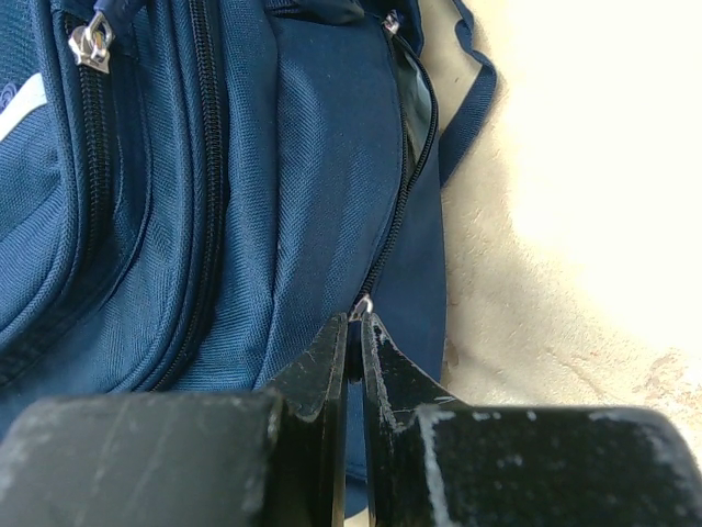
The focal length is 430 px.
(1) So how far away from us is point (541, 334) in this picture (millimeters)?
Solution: 226 millimeters or so.
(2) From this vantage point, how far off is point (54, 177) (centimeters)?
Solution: It's 12.6 centimeters away.
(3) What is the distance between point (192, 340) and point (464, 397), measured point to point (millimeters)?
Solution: About 159 millimeters, straight-line.
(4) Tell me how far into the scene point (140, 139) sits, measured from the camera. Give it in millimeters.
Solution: Depth: 135 millimeters.
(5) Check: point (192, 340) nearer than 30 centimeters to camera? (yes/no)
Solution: Yes.
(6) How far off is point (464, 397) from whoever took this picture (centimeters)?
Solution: 24.3 centimeters or so.
